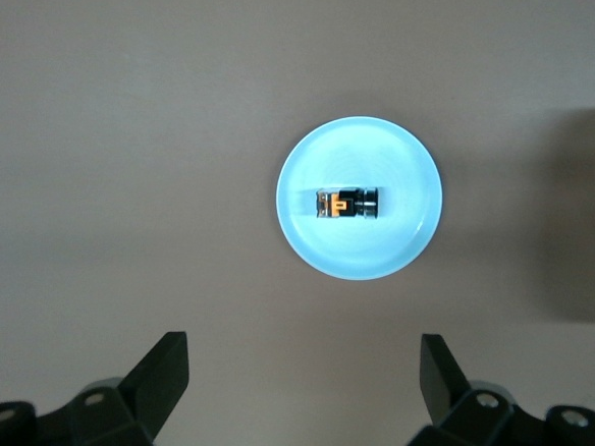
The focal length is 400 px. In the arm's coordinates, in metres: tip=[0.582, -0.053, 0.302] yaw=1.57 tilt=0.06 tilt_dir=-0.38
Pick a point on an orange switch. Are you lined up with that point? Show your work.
Orange switch: pixel (346, 202)
Spot straight below the gripper: (326, 223)
Error right in the image ≈ 0.024 m
Error up in the image ≈ 0.029 m
Image right, in the arm's axes = (cos(yaw), sin(yaw)) = (cos(1.57), sin(1.57)) = (0.001, 1.000)
Image up, in the arm's axes = (-sin(yaw), cos(yaw)) = (-1.000, 0.001)
Move = error right × image right + error up × image up = 0.024 × (0.001, 1.000) + 0.029 × (-1.000, 0.001) = (-0.029, 0.024) m
Goal = tip + move = (0.582, -0.053) + (-0.029, 0.024) = (0.553, -0.029) m
Length of the move = √((-0.029)² + 0.024²) = 0.038 m
Lined up (within 0.02 m)? 0.038 ≥ 0.02, so no
